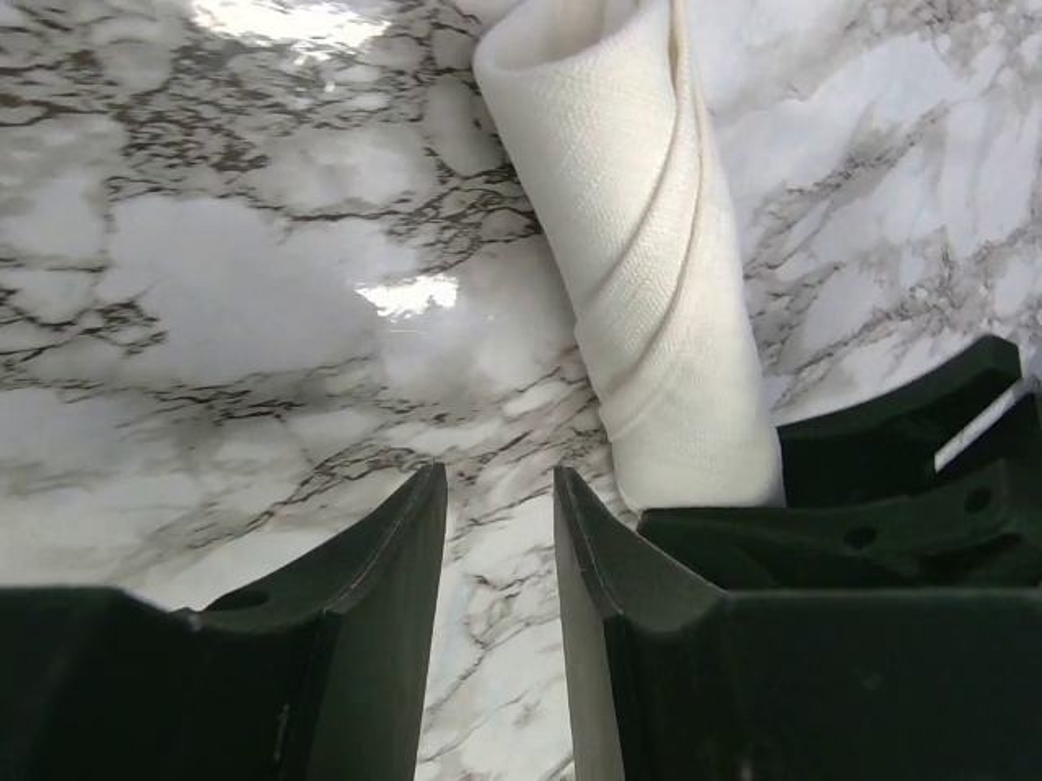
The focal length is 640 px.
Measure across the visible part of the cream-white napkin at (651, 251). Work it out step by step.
True span ≈ 4.7 cm
Endpoints: (562, 272), (733, 232)
Apparent span = √((733 − 562)² + (272 − 232)²) = 176 px
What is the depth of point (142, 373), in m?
0.133
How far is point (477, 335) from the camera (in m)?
0.182
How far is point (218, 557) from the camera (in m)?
0.164
